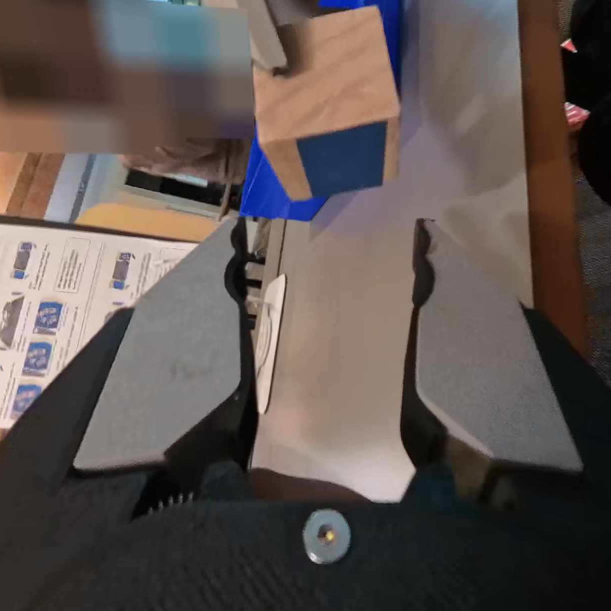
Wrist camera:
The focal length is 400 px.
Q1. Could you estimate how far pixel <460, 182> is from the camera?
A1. Roughly 23.7 cm.

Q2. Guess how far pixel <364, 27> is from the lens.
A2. Close to 10.6 cm.

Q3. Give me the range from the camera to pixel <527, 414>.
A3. Close to 6.9 cm.

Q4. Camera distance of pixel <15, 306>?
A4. 62.1 cm from the camera.

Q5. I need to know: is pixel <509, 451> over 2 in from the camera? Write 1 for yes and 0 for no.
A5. 1

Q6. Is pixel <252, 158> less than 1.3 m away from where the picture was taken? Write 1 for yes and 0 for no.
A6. 1

